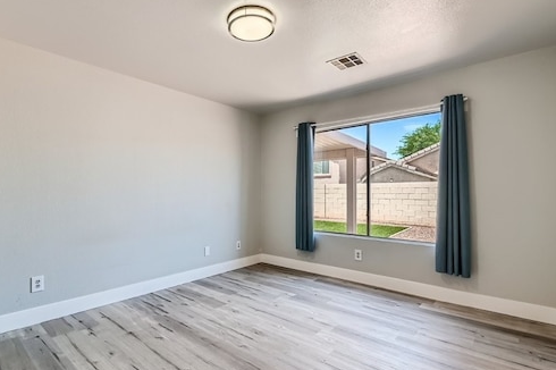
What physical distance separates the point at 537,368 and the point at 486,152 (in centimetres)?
190

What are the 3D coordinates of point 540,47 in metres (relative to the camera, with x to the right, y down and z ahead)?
(2.31, -1.22, 2.93)

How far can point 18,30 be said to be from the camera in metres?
2.20

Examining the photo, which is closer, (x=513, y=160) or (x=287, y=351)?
(x=287, y=351)

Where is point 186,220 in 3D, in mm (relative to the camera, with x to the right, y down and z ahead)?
(-1212, 472, 3801)

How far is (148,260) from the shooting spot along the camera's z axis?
3345 mm

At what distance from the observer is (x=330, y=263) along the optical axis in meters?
4.21

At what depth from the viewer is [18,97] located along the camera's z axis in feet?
7.86

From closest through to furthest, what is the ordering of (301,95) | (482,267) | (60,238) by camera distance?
(60,238)
(482,267)
(301,95)

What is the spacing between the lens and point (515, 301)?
9.88 feet

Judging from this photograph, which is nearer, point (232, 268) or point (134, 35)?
point (134, 35)

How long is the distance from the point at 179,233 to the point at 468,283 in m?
3.24

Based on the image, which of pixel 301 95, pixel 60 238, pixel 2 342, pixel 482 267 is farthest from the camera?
pixel 301 95

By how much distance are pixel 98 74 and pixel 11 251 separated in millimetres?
1856

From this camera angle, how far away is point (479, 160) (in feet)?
10.6

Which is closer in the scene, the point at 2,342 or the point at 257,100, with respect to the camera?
the point at 2,342

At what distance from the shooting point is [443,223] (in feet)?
10.9

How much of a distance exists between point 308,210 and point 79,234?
2.85m

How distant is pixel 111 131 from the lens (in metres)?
3.05

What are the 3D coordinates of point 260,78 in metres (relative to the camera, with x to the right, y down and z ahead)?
(-0.22, -1.20, 3.41)

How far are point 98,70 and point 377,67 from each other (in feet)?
9.46

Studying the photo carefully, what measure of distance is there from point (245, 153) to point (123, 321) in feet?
9.57

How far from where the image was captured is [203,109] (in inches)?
160
